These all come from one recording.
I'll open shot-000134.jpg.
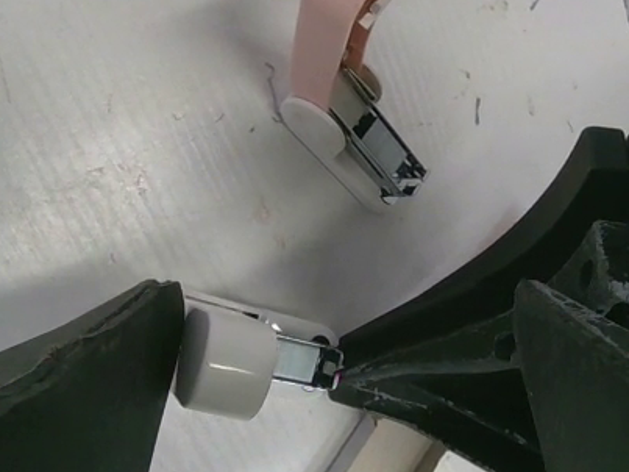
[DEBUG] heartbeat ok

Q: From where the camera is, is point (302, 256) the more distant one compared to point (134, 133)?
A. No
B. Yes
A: B
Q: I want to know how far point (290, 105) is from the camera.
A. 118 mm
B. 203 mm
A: B
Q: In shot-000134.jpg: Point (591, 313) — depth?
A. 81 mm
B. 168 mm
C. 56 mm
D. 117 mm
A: D
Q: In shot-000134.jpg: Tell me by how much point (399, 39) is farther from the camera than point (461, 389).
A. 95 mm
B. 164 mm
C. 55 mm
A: C
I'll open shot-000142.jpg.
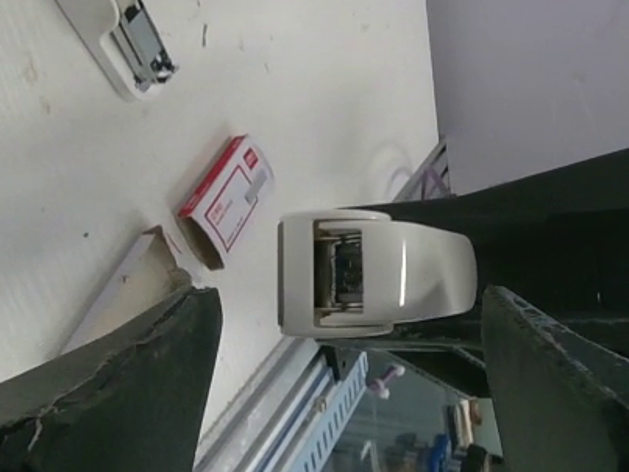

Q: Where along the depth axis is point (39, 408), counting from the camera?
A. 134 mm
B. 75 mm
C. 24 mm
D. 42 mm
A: B
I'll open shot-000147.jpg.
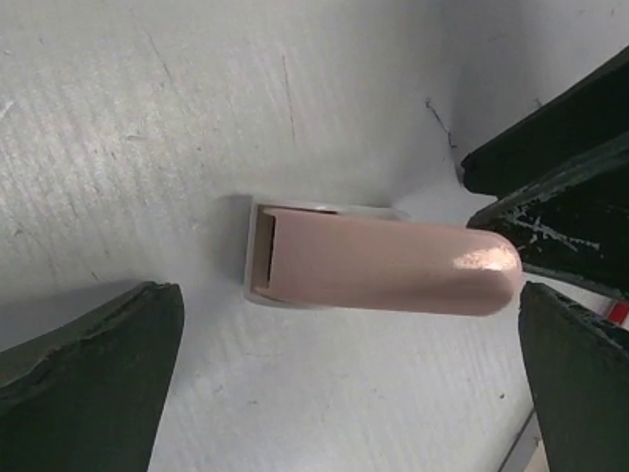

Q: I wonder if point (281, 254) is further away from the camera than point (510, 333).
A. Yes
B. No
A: B
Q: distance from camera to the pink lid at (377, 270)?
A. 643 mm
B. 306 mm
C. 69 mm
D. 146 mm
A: D
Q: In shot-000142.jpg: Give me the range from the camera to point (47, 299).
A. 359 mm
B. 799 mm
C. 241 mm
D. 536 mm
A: C
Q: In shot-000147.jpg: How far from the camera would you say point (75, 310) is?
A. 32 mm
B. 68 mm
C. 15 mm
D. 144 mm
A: D
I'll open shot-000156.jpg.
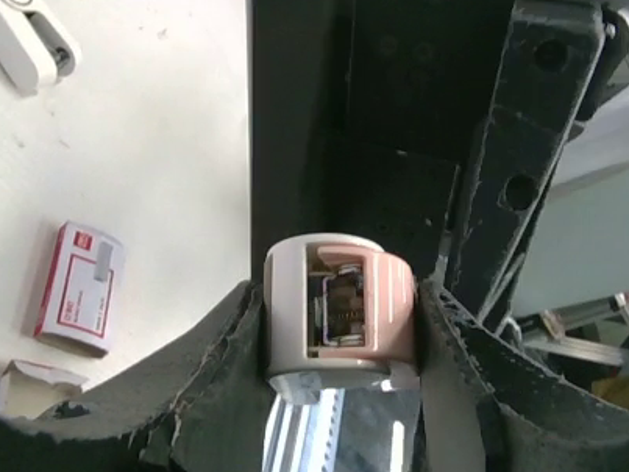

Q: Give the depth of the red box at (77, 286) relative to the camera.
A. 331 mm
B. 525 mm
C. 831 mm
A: A
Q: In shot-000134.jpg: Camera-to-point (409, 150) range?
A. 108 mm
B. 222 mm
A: B
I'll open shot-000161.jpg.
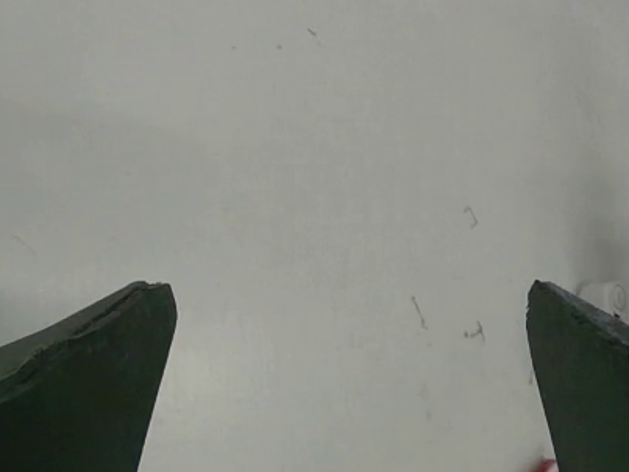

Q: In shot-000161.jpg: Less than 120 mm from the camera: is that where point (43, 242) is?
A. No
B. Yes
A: A
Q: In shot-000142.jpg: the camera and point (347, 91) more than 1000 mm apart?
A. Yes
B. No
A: B
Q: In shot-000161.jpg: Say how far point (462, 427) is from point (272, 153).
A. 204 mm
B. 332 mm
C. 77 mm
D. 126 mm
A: A
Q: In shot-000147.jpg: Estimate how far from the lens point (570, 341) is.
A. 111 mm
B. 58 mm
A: A
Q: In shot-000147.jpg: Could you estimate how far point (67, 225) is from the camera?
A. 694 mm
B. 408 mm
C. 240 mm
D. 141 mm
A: D
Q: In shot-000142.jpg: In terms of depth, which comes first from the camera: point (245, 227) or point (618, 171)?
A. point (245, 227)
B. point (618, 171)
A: B
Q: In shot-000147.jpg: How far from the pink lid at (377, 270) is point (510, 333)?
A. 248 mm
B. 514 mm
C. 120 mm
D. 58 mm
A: C
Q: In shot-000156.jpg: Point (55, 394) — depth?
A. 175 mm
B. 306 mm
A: B
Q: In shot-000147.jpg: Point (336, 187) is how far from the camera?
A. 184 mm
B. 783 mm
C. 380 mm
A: A
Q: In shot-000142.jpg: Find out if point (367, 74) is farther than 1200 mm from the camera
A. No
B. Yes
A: A
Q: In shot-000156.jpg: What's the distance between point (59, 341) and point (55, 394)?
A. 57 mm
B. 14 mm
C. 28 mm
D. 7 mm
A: C
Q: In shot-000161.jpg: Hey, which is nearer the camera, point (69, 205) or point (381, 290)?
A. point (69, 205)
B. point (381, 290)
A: A
